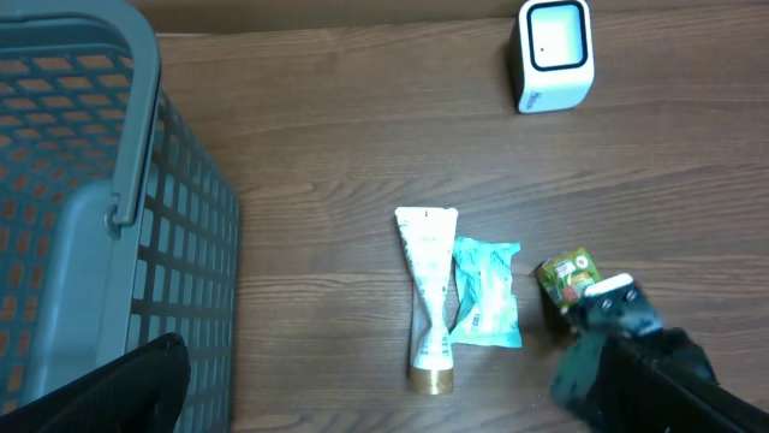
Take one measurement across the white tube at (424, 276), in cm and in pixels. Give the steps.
Actual size ≈ 20.8 cm
Opposite edges: (422, 392), (426, 208)
Size in pixels = √((426 - 422)² + (392 - 208)²) = 184 px
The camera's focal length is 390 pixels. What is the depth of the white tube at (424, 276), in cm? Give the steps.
Depth = focal length · actual size / size in pixels = 390 · 20.8 / 184 = 44.1 cm
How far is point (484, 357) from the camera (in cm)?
46.0
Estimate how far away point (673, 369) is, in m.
0.072
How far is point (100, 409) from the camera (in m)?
0.069
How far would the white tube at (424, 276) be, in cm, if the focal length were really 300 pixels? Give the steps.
Depth = focal length · actual size / size in pixels = 300 · 20.8 / 184 = 33.9 cm
